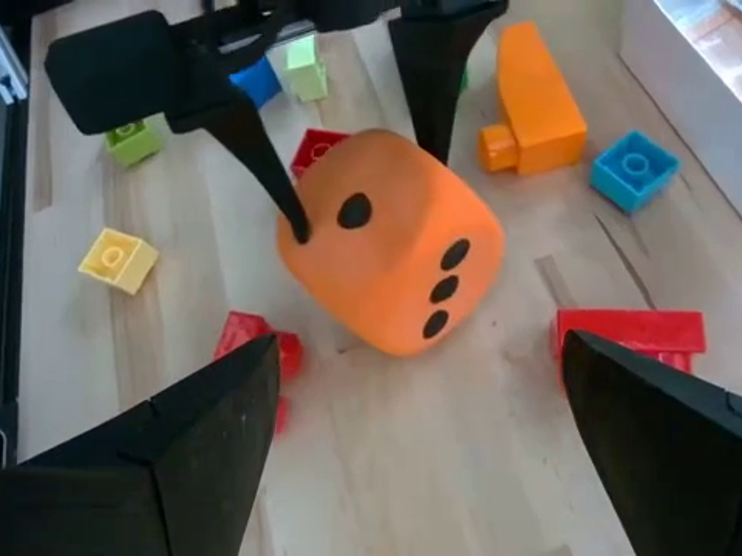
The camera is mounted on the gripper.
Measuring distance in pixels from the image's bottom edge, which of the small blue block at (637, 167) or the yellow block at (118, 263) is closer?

the yellow block

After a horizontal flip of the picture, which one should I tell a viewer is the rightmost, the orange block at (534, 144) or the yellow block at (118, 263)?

the yellow block

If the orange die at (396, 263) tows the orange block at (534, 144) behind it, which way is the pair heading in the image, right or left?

left

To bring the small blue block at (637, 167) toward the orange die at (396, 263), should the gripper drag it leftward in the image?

yes

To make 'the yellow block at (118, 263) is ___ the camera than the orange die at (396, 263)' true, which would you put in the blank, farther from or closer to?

farther from

